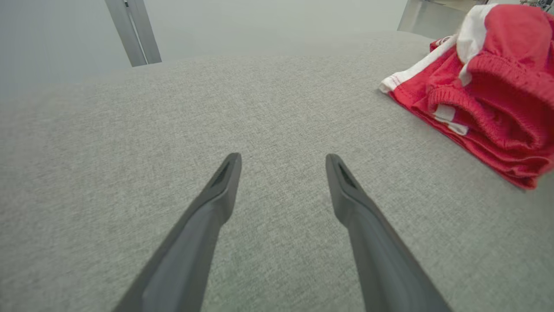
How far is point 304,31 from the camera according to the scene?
27.14 inches

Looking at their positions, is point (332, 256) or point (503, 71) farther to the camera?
point (503, 71)

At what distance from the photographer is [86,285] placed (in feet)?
0.307

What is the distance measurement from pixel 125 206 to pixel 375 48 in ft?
1.311

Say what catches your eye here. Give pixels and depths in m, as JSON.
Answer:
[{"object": "shorts", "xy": [498, 95], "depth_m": 0.161}]

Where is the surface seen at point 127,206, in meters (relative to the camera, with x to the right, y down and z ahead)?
(-0.090, 0.036, 0.122)

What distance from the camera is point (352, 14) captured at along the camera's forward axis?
740 millimetres

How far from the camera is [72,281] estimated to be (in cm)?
9.4

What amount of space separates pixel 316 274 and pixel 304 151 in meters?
0.083

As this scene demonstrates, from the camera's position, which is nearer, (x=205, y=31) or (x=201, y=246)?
(x=201, y=246)

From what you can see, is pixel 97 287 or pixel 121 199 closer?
pixel 97 287

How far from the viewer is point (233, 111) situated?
0.636ft

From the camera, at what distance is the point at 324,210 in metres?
0.130

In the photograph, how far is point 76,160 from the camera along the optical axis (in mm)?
144

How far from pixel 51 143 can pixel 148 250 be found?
0.132m

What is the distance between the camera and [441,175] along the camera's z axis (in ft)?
0.517

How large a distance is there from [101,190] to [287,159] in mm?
122

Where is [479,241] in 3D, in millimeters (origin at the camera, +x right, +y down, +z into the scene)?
(126, 60, 126)
